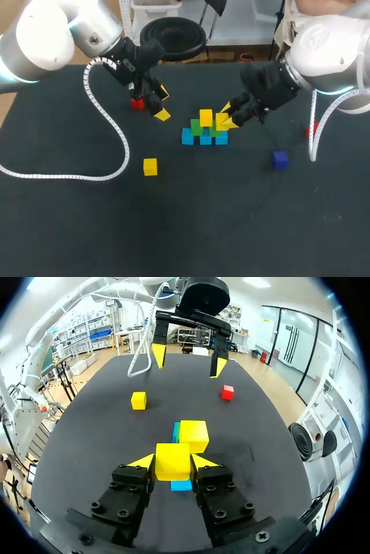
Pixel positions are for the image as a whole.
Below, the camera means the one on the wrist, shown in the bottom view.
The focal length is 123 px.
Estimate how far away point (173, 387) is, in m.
0.352
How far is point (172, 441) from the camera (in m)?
0.223
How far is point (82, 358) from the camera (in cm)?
233.6
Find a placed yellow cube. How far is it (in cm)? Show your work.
Position in the image: (193, 436)
Opposite edges: (178, 436), (208, 436)
Span in the image = 208 - 178 = 30 px
True span ~ 3.2 cm
Distance from the camera = focal length * true span / span in the image = 123 * 3.2 / 30 = 13.1 cm
